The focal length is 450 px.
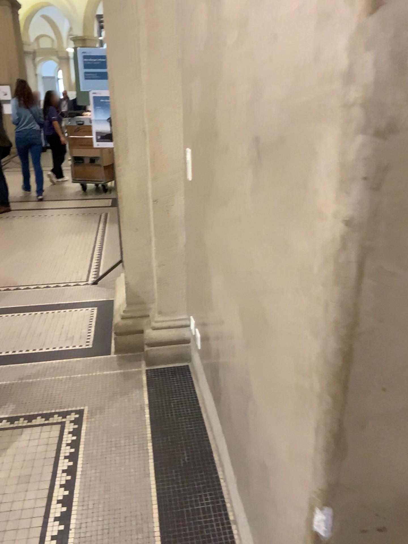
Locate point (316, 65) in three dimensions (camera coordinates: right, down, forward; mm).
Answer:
(169, -309, 686)

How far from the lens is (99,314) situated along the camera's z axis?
3.25 meters

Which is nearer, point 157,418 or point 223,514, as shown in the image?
point 223,514

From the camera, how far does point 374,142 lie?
592mm

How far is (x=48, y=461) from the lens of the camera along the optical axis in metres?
1.95

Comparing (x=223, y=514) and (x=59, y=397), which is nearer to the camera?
(x=223, y=514)

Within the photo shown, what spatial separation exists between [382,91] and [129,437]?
1900 mm

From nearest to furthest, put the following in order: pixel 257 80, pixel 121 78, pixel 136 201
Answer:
pixel 257 80 → pixel 121 78 → pixel 136 201

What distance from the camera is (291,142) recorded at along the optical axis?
82 centimetres

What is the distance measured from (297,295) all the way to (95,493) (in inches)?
55.4

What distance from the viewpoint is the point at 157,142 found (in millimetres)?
2312

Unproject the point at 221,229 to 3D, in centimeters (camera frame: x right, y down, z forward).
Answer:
(5, -14, 153)

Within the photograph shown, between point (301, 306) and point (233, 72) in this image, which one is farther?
point (233, 72)

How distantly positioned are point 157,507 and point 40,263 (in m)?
3.12

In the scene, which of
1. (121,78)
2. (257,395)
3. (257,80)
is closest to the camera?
(257,80)

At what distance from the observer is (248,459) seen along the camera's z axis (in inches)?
52.8

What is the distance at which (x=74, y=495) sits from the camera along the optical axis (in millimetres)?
1785

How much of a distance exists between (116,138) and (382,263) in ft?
6.82

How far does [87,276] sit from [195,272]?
2.05 metres

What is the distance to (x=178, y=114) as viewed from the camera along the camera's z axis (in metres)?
2.25

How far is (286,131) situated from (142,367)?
2.03 metres

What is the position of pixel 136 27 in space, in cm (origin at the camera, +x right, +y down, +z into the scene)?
(-34, -119, 222)

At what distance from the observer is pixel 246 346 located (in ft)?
4.24
